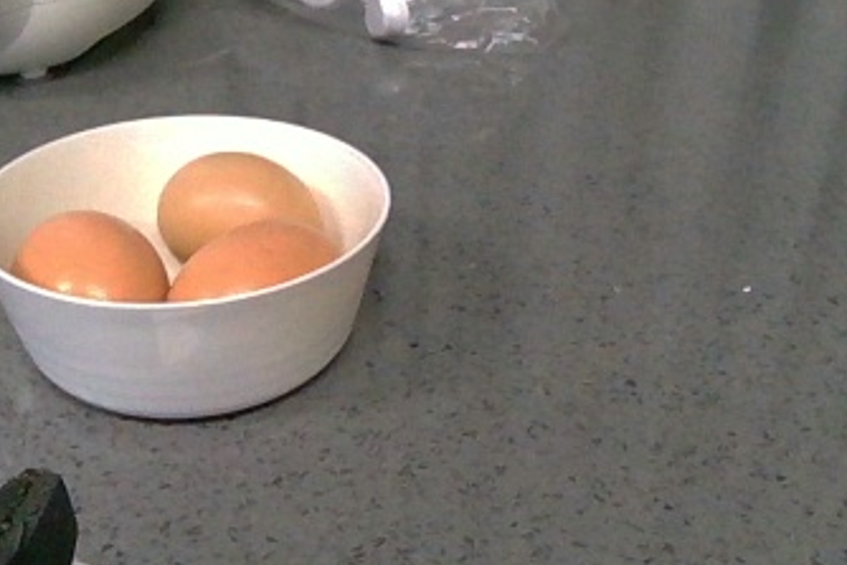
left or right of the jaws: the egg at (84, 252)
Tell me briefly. For alignment with the egg at (84, 252), the direction of travel is left.
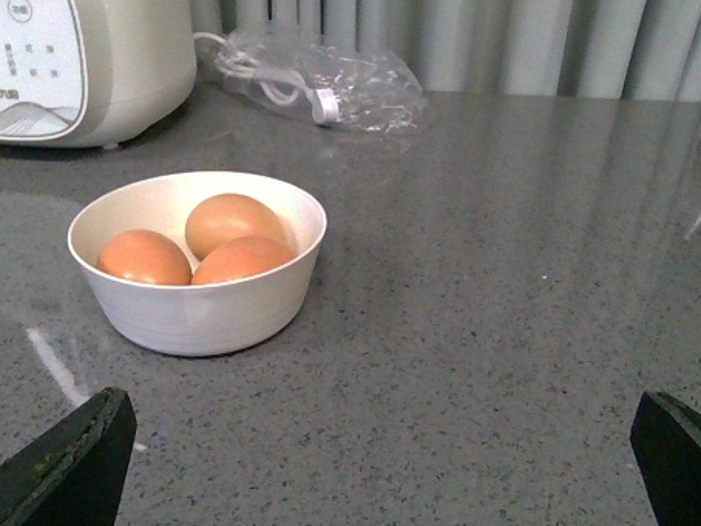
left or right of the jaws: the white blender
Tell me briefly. For alignment with the white blender, the direction of travel is left.
